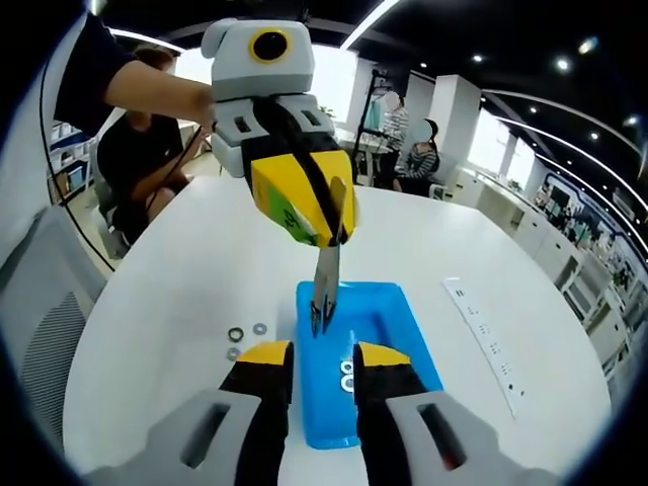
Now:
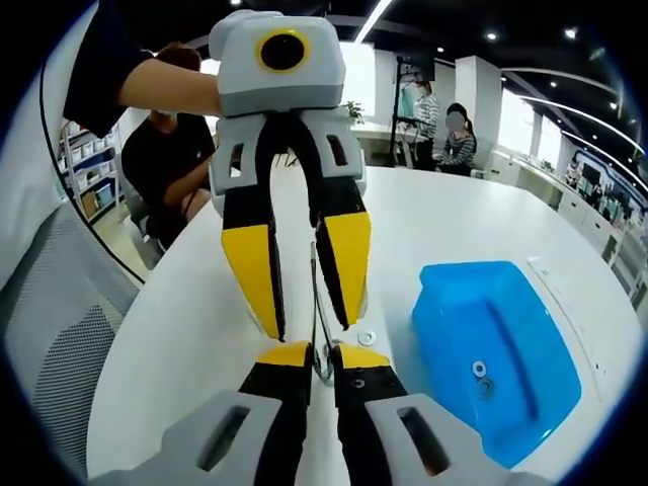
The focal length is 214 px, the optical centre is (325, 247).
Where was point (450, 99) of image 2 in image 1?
[424, 113]
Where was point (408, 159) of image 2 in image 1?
[369, 168]
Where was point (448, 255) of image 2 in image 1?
[353, 271]
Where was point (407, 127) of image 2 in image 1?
[372, 137]
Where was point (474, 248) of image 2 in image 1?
[383, 266]
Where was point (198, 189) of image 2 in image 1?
[161, 188]
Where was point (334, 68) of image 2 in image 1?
moved
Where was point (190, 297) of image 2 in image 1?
[147, 288]
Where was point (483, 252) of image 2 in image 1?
[392, 270]
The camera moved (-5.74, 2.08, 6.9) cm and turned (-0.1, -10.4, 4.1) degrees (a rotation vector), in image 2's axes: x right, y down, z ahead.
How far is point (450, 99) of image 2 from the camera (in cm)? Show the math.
Match in image 1: (424, 113)
Lens distortion: too large to triangulate
Depth ≈ 293.4 cm
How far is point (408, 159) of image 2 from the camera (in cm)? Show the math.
Match in image 1: (369, 168)
Lens distortion: too large to triangulate
Depth ≈ 191.3 cm
